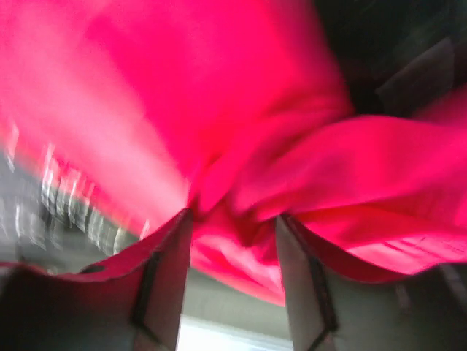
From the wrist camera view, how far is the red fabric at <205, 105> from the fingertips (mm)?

about 58 millimeters

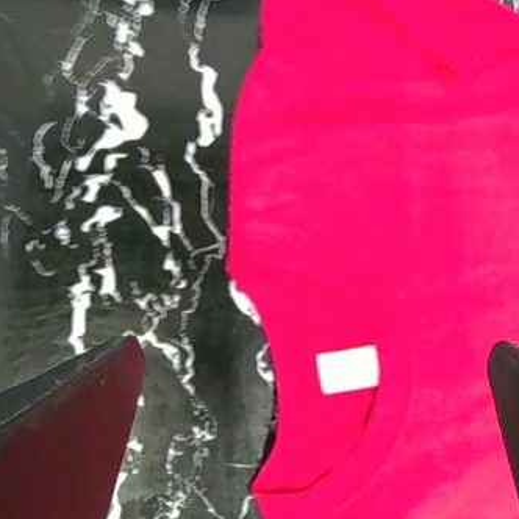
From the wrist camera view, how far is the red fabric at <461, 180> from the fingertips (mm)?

about 288 millimeters

